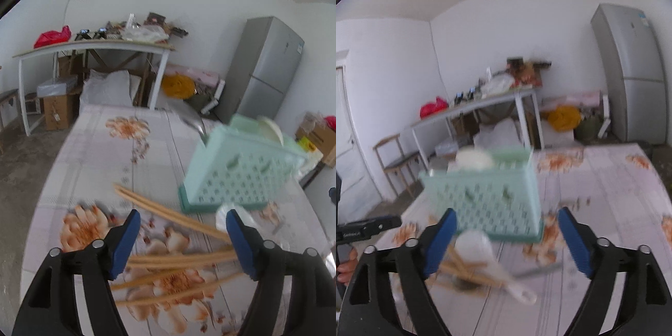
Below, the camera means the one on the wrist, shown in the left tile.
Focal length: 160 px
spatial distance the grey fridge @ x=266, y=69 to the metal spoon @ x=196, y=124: 1.752 m
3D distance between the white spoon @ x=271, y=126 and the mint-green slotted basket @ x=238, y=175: 0.079 m
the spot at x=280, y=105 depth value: 1.486 m
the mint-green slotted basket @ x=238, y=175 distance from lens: 0.187 m
